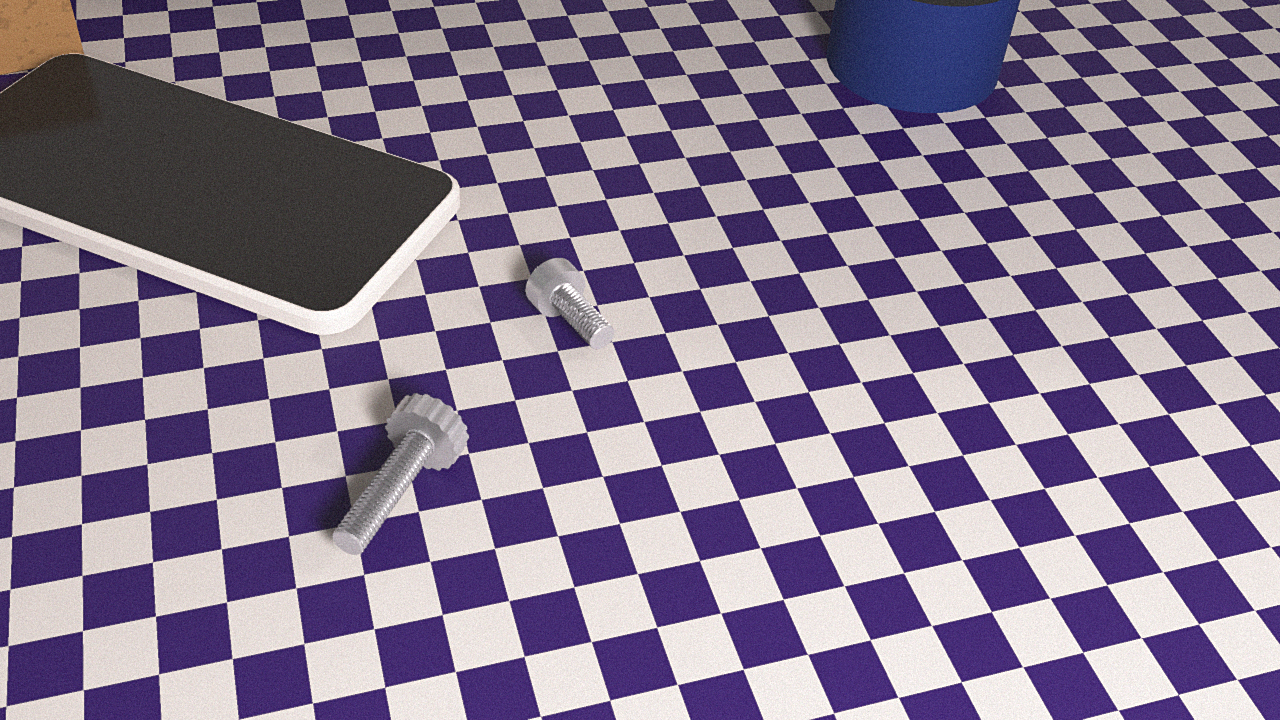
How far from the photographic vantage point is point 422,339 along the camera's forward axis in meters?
0.363

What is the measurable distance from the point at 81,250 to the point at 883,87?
10.04 inches

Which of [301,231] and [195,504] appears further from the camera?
[301,231]

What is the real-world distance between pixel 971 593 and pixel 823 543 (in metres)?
0.036

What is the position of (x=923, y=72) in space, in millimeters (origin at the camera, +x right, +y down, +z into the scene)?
(93, -94, 442)

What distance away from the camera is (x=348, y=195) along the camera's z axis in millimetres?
392

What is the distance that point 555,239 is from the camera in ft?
1.298

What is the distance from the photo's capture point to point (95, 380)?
34.6cm

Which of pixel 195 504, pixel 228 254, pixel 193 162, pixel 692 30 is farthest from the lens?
pixel 692 30

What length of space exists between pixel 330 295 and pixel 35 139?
11.6cm

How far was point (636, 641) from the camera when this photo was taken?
29.9 cm

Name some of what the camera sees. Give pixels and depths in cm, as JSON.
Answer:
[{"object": "bolt", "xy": [567, 300], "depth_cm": 36.1}]

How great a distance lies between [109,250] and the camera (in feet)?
1.228

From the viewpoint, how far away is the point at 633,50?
0.471m

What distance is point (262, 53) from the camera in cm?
45.7

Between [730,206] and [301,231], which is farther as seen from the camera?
[730,206]

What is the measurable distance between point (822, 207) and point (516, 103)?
108mm

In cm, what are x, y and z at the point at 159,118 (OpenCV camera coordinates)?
(-14.7, -7.4, 41.4)
